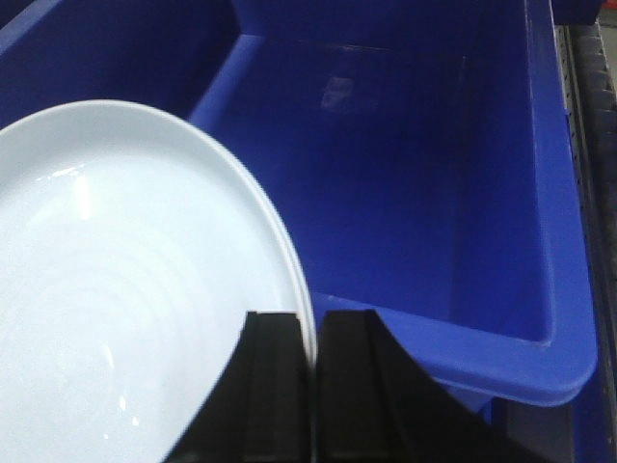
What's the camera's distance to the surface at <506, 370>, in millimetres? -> Approx. 171 millimeters.
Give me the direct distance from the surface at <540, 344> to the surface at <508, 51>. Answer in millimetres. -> Approx. 262 millimeters.
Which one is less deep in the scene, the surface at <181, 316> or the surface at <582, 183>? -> The surface at <181, 316>.
